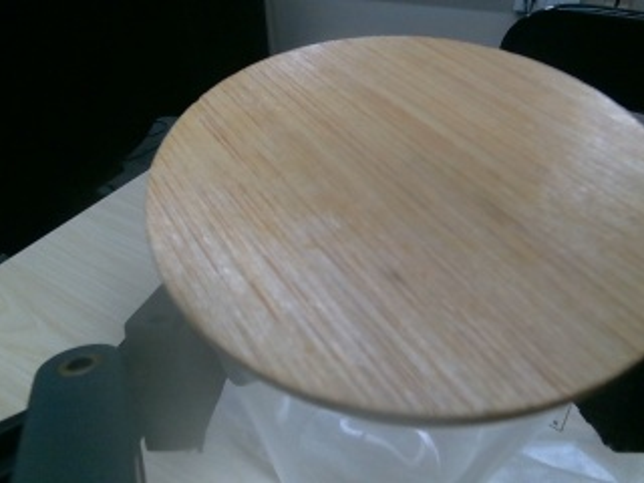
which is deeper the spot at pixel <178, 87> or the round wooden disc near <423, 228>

the spot at pixel <178, 87>

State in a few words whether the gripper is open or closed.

Unclear from this view

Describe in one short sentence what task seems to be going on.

The gripper seems to be handling or approaching a round wooden lid above a translucent container on a table.

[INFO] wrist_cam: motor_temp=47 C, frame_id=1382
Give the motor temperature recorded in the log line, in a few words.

47 C

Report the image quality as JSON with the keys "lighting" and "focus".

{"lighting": "dim and uneven", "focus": "slightly soft"}

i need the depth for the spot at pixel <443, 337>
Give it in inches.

roughly 2.2 inches

